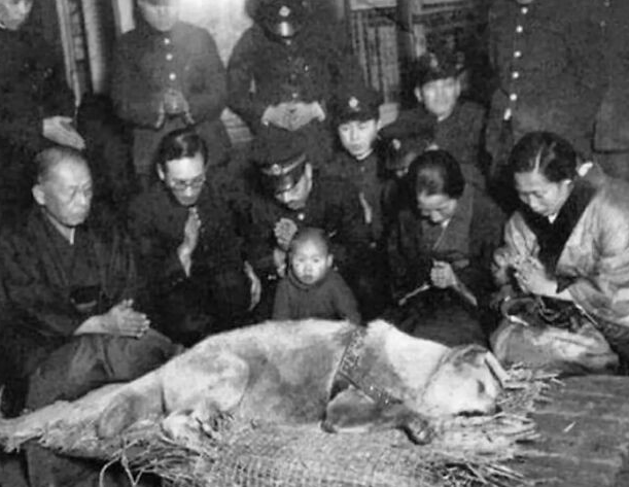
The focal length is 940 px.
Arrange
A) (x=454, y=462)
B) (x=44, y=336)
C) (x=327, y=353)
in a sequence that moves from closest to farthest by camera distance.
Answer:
(x=454, y=462) < (x=327, y=353) < (x=44, y=336)

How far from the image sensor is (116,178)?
3.25 metres

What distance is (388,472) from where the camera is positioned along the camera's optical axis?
7.22 feet

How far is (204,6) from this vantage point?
2959 mm

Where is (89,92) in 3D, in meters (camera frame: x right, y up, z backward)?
(-0.81, 0.55, -3.37)

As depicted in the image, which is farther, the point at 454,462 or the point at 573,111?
the point at 573,111

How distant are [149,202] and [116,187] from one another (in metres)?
0.15

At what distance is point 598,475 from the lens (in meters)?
2.19

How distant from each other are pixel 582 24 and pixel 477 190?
60cm

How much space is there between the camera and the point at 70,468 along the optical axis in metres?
2.93

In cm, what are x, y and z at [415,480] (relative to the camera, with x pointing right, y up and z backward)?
(23, -55, -217)

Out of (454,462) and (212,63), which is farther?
(212,63)

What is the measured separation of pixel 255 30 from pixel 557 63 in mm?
960

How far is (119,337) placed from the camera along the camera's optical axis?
305 cm

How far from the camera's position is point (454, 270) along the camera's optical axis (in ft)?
9.87

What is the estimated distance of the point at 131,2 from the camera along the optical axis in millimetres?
3067

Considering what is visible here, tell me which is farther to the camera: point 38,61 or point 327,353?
point 38,61

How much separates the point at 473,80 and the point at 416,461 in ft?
4.42

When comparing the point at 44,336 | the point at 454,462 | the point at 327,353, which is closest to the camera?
the point at 454,462

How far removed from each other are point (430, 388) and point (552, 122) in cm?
99

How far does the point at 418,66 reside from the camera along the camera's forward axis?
9.85ft

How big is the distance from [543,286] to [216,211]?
43.1 inches

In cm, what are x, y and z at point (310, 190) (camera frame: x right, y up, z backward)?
(-1, 17, -304)
